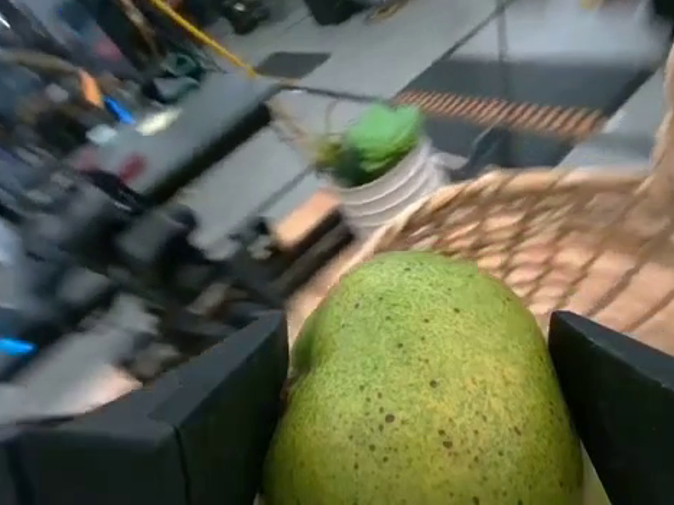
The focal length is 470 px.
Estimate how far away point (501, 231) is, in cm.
29.6
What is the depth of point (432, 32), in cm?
333.4
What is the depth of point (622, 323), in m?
0.34
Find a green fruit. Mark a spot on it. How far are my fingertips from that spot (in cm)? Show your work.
Where the fingertips would meet: at (427, 330), depth ≈ 10.9 cm
Green fruit: at (425, 423), depth ≈ 7.6 cm
Forward = object depth - fingertip depth = 7.6 - 10.9 = -3.3 cm
Right of the fingertips ≈ -0.4 cm
Down from the fingertips ≈ 1.0 cm
Distance = √(forward² + right² + down²) = √((-3.3)² + (-0.4)² + 1.0²) = 3.5 cm
